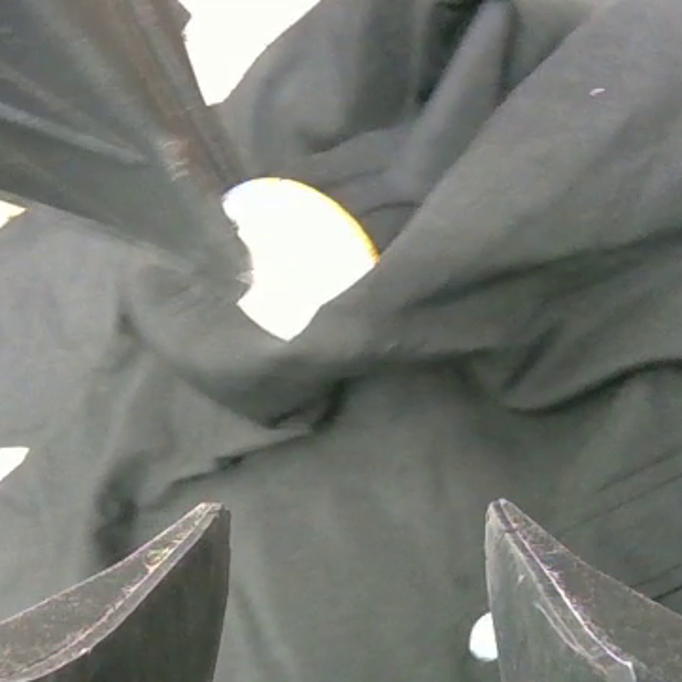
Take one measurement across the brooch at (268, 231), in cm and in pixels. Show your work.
Physical size ≈ 3.2 cm
Endpoints: (232, 191), (330, 299)
Size in the image = √((330 - 232)² + (299 - 191)²) = 146 px
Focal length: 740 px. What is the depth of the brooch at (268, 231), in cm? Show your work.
Distance = focal length · physical size / size in the image = 740 · 3.2 / 146 = 16.2 cm
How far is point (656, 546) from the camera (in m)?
0.179
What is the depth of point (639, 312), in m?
0.192
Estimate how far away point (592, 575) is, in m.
0.102
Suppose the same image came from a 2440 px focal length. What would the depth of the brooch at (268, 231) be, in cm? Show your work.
Distance = focal length · physical size / size in the image = 2440 · 3.2 / 146 = 53.5 cm
